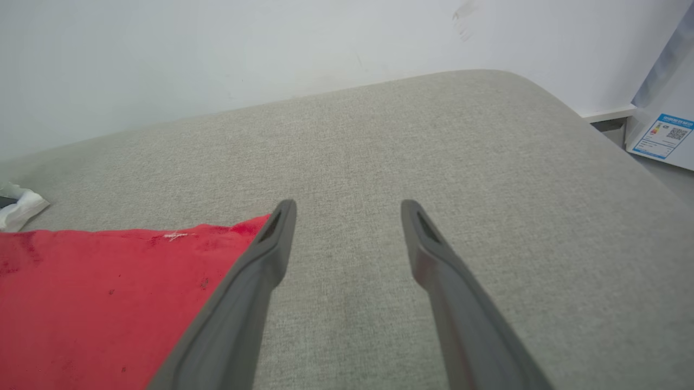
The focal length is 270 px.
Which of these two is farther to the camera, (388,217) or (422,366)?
(388,217)

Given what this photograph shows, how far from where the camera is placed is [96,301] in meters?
0.171

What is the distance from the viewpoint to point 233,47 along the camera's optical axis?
0.480m

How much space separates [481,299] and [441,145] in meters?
0.201

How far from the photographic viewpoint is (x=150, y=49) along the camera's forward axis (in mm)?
464

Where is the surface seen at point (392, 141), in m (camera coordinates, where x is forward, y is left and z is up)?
(0.256, -0.045, 0.049)

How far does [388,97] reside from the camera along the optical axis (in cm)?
32.6

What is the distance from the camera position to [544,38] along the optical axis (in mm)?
516

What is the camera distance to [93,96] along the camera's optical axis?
0.509m

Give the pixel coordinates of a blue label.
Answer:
[661,135]

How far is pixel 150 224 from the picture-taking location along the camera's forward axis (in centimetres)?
21.7

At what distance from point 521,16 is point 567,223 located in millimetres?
504

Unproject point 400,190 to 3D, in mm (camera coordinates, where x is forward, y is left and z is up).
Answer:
(211, -44, 1)

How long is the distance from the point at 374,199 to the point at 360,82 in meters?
0.416

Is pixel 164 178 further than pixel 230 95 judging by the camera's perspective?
No

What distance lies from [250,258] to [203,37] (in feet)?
1.758

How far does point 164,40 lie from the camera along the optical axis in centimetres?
45.6

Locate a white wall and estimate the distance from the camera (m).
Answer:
[217,53], 0.484 m

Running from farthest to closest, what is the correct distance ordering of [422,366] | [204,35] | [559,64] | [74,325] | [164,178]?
[559,64]
[204,35]
[164,178]
[74,325]
[422,366]
